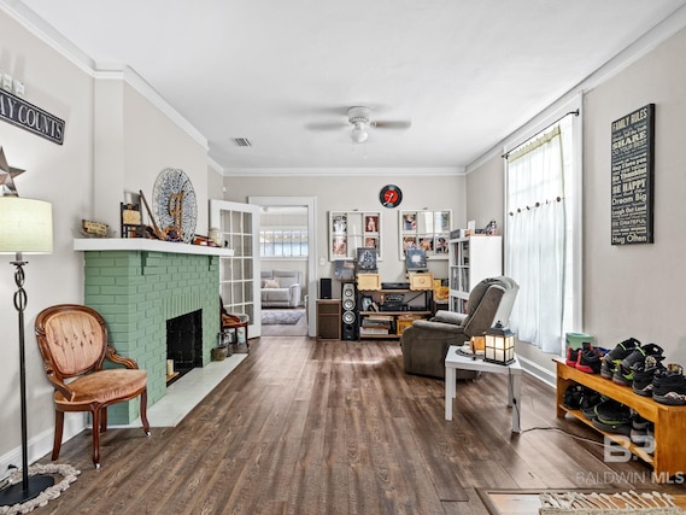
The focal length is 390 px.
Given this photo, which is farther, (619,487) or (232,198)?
(232,198)

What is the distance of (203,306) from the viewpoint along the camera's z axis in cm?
429

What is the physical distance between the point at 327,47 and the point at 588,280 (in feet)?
8.86

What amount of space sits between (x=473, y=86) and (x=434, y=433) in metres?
2.76

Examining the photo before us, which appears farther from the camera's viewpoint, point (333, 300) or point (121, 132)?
point (333, 300)

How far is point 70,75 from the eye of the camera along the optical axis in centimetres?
268

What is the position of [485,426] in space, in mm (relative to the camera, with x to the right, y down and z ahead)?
(1007, 1197, 2800)

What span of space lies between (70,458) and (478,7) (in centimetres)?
360

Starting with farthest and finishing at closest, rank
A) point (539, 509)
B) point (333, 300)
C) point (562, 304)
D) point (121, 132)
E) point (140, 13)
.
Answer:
point (333, 300) > point (562, 304) > point (121, 132) > point (140, 13) > point (539, 509)

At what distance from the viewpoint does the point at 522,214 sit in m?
4.27

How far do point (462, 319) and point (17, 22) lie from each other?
4.21 metres

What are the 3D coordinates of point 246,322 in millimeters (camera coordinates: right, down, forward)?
(-1263, 852, 5127)

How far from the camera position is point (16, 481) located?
6.82 ft

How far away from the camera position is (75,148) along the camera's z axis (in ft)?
8.93

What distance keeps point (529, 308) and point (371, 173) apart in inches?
127

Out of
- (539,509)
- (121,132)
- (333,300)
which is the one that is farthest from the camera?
(333,300)

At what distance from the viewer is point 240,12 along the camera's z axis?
2.30 m

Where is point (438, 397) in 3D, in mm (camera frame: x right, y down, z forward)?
(817, 1203, 3390)

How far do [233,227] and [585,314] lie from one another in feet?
14.4

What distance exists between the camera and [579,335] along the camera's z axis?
3015 millimetres

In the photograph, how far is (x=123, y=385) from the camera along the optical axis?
7.81 feet

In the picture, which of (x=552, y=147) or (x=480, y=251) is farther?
(x=480, y=251)

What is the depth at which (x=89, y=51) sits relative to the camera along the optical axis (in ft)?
8.90
